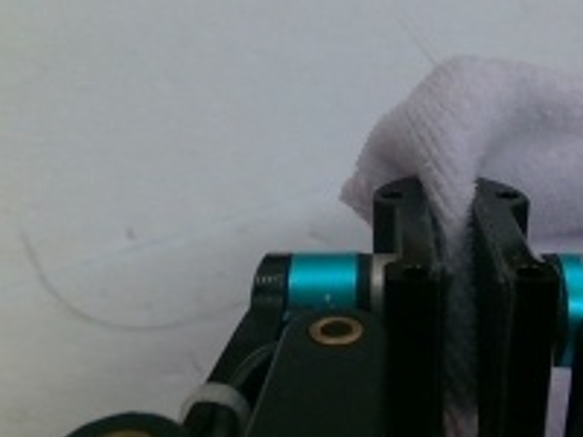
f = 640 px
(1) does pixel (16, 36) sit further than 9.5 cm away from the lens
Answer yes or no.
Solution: yes
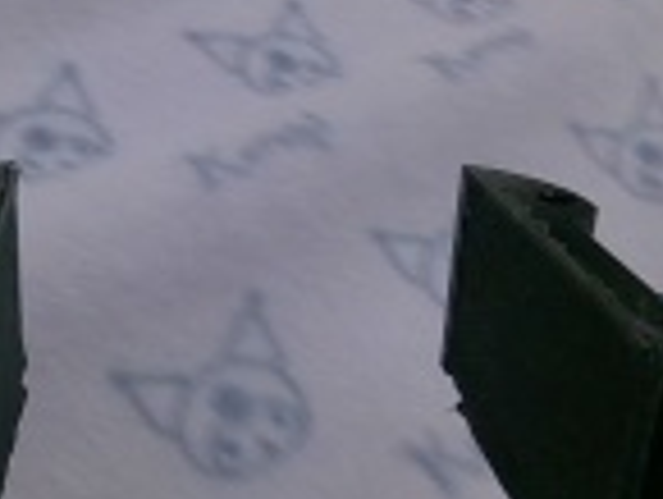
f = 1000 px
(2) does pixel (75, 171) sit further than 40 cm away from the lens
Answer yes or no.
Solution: no
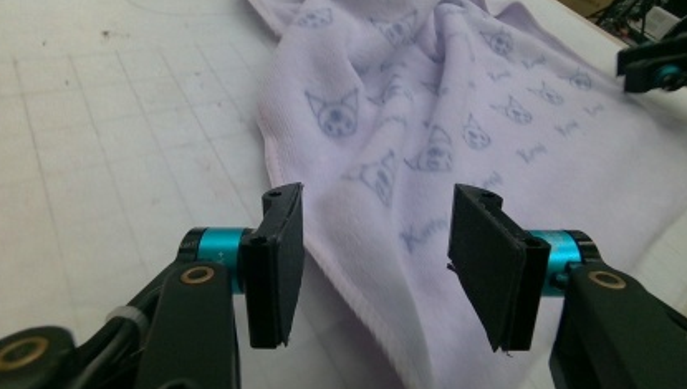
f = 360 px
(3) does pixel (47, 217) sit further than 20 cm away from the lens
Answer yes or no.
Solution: no
